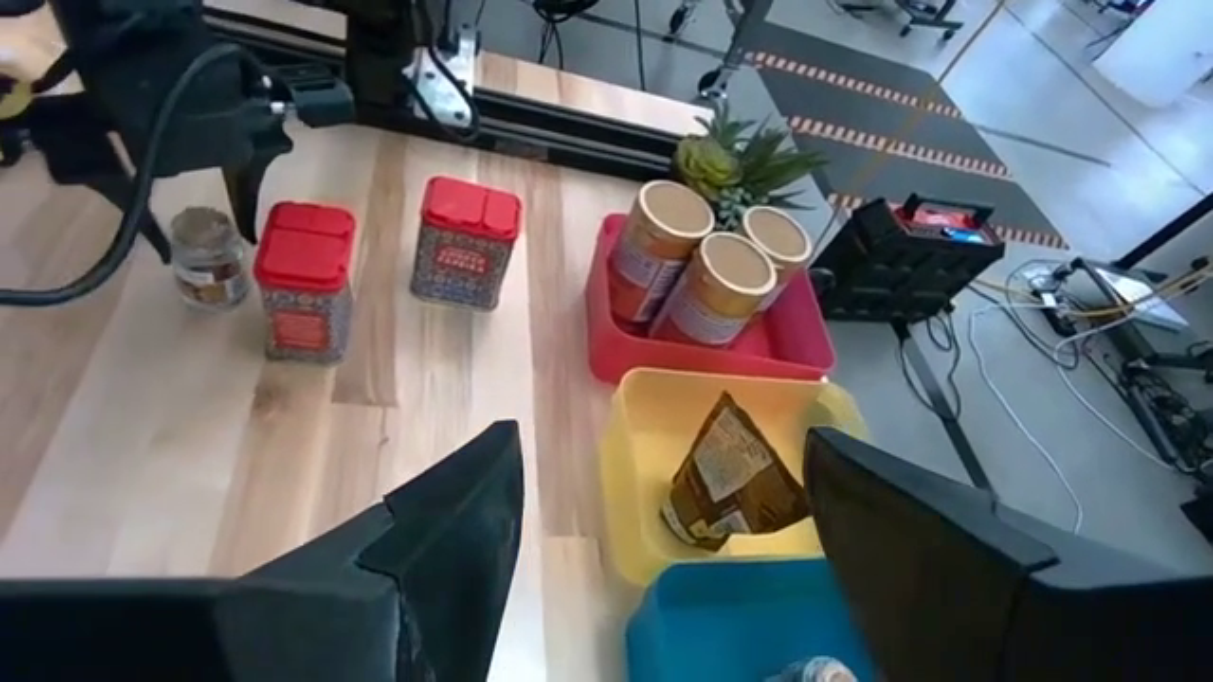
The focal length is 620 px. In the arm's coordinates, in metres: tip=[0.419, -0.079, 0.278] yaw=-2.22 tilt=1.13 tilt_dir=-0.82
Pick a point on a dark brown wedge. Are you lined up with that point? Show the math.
Dark brown wedge: pixel (732, 484)
Spot straight below the gripper: below the image
Offset right in the image: about 0.139 m
Offset up in the image: about 0.132 m
Image right, in the arm's axes = (cos(yaw), sin(yaw)) = (cos(-2.22), sin(-2.22)) = (-0.605, -0.797)
Image up, in the arm's axes = (-sin(yaw), cos(yaw)) = (0.797, -0.605)
Move = offset right * image right + offset up * image up = 0.139 * (-0.605, -0.797) + 0.132 * (0.797, -0.605) = (0.021, -0.191) m
New position = tip + move = (0.419, -0.079) + (0.021, -0.191) = (0.440, -0.270) m
Distance to move = sqrt(0.021^2 + (-0.191)^2) = 0.192 m
Lined up (within 0.02 m)? 0.192 >= 0.02, so no
